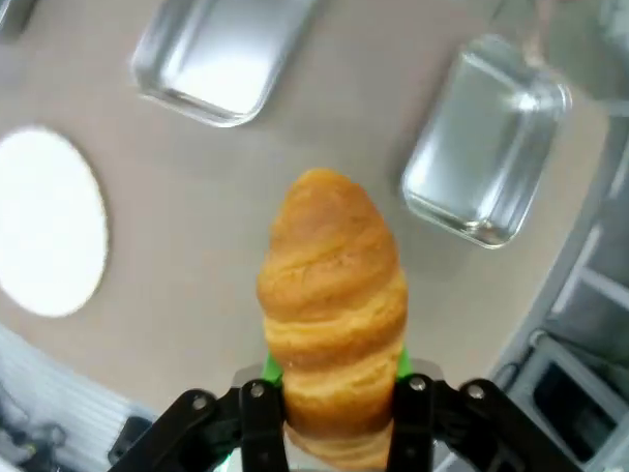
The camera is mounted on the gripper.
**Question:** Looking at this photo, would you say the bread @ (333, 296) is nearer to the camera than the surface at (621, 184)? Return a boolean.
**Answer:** True

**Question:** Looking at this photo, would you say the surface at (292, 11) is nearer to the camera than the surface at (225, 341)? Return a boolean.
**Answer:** True

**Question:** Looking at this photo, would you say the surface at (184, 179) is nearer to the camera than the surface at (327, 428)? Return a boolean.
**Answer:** False

